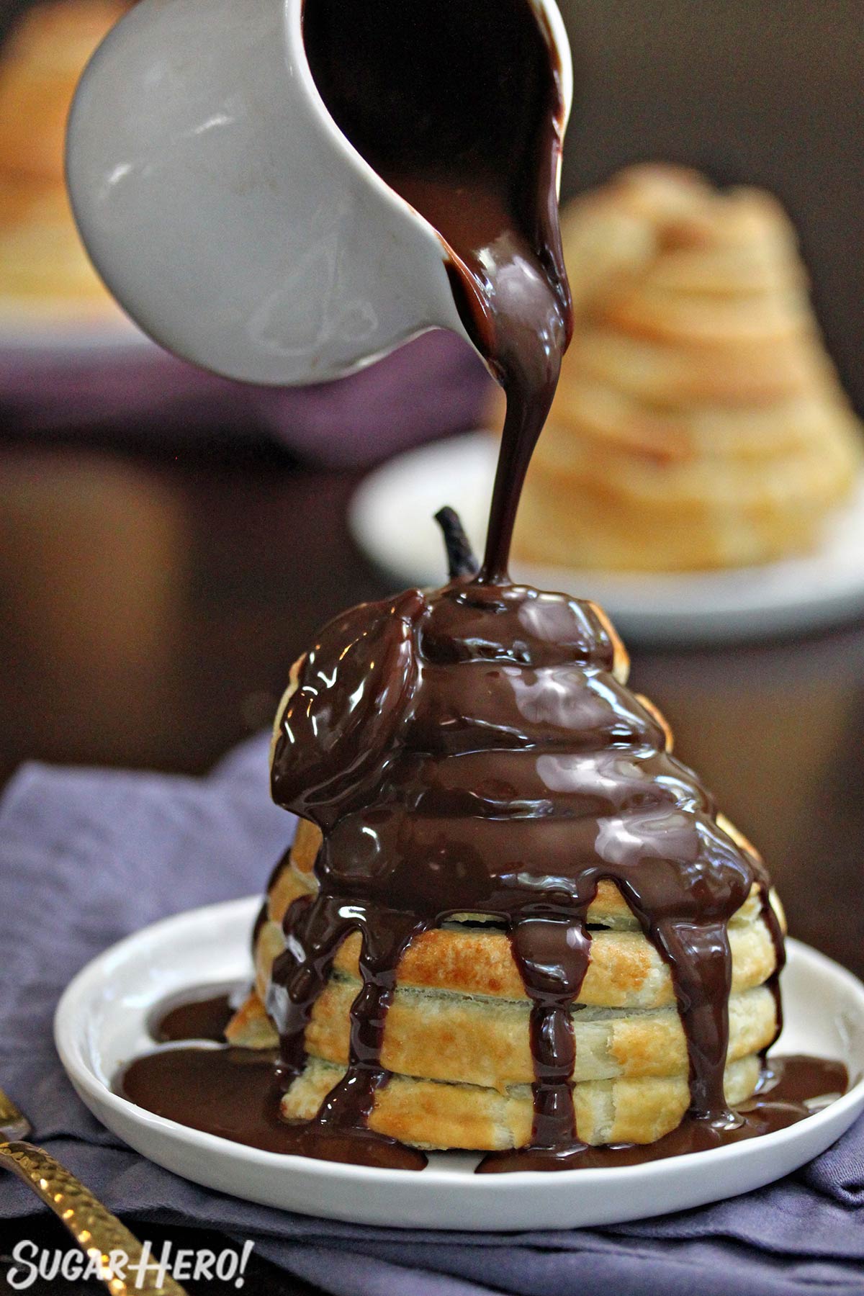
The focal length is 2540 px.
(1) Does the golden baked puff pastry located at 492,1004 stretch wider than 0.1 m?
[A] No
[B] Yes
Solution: A
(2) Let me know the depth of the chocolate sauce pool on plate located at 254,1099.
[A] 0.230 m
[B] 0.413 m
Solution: B
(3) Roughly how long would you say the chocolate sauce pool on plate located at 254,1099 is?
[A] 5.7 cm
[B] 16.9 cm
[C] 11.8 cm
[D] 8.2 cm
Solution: C
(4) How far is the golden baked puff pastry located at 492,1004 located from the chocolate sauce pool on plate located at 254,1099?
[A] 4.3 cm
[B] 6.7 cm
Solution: A
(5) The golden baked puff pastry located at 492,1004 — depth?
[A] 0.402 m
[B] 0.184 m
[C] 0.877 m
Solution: A
